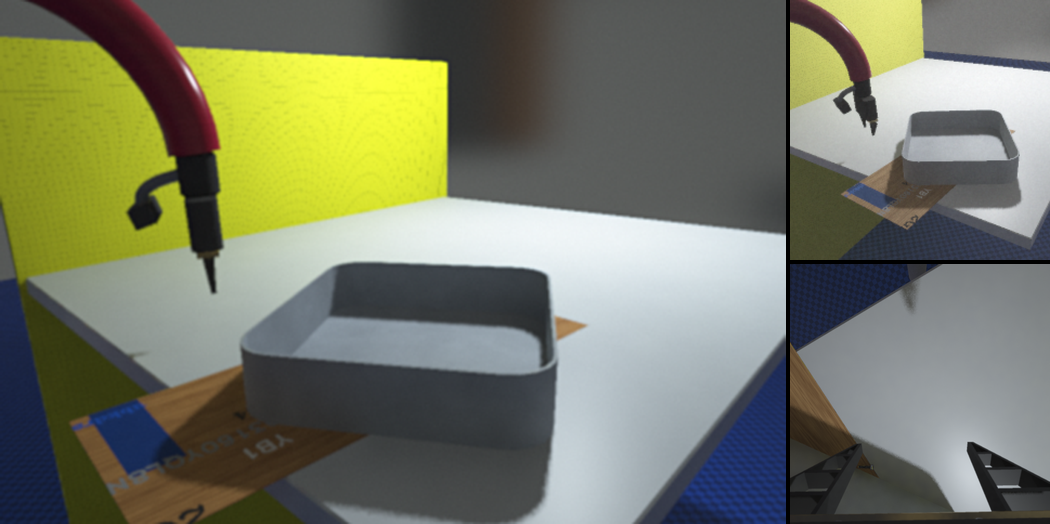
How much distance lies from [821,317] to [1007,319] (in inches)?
42.39

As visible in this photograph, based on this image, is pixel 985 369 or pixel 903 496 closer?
pixel 985 369

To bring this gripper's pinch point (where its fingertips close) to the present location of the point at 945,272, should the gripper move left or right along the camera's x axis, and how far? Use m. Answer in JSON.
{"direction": "right", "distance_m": 0.023}

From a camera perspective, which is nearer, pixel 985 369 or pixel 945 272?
pixel 945 272

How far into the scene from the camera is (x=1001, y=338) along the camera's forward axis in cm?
13.9

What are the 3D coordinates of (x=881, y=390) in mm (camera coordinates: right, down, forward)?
(-36, -4, 153)

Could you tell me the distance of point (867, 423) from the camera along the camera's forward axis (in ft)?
0.538

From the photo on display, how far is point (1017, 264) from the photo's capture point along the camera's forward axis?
12.3 centimetres

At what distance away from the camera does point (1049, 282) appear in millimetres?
127

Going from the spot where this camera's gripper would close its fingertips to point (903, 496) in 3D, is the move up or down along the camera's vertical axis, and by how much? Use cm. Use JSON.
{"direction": "down", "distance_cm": 8.5}

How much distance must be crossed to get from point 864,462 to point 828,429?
52 millimetres

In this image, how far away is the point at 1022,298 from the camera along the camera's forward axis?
0.427ft

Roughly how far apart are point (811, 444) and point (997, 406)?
0.196m

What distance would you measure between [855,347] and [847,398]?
5.0 cm

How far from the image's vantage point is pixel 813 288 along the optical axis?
87.4 cm

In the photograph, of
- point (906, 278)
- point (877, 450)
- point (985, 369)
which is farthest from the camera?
point (906, 278)

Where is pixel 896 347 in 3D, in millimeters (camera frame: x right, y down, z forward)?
(-20, -41, 141)

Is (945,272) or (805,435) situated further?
(805,435)

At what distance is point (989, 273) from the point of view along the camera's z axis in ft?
0.409

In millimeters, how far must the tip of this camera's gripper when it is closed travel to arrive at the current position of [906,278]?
1010

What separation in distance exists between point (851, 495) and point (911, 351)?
14.5 centimetres

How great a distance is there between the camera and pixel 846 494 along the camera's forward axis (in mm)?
150

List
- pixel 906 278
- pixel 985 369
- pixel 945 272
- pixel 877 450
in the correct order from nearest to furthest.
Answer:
pixel 945 272, pixel 985 369, pixel 877 450, pixel 906 278

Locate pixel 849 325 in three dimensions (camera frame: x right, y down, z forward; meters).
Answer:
(-0.059, -0.058, 0.135)

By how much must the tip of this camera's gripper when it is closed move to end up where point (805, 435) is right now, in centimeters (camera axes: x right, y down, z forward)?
(-11.6, 1.3, 7.6)

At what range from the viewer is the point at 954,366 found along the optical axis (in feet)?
0.481

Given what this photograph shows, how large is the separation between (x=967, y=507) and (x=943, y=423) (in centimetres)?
12.2
